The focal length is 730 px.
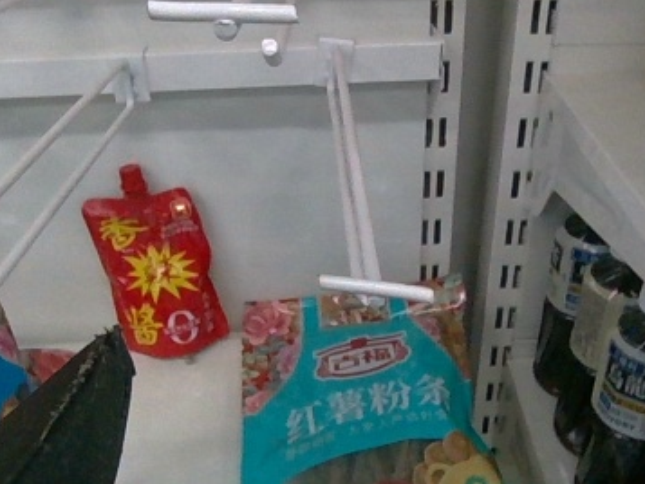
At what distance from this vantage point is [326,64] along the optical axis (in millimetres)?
515

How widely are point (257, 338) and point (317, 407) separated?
112mm

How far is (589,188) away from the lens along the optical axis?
0.46 m

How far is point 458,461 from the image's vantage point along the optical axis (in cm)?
48.8

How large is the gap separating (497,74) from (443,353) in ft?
0.75

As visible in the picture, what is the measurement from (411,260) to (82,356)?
22.75 inches

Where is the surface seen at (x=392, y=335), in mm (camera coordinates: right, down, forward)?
(59, 77, 604)

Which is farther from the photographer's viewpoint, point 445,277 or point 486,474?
point 445,277

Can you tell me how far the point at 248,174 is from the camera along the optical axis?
594 mm

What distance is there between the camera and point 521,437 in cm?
66.2

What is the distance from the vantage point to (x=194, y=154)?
22.78 inches

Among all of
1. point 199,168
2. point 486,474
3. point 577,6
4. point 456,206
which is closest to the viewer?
point 486,474

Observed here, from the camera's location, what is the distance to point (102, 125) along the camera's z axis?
56.0 cm

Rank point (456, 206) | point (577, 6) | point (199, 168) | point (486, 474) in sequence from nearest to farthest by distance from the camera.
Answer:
point (486, 474), point (577, 6), point (199, 168), point (456, 206)

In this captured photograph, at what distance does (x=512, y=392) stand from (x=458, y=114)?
28.2 centimetres

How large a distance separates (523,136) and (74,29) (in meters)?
0.35

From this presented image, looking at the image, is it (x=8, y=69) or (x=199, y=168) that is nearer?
(x=8, y=69)

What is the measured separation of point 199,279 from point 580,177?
32.1 cm

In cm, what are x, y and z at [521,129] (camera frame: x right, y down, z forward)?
(16.3, -9.2, 58.6)

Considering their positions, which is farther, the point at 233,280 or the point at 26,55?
the point at 233,280

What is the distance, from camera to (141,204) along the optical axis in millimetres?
592

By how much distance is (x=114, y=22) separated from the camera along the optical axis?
50.8 centimetres

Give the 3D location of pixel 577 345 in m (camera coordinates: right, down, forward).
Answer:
(0.202, 0.083, 0.571)
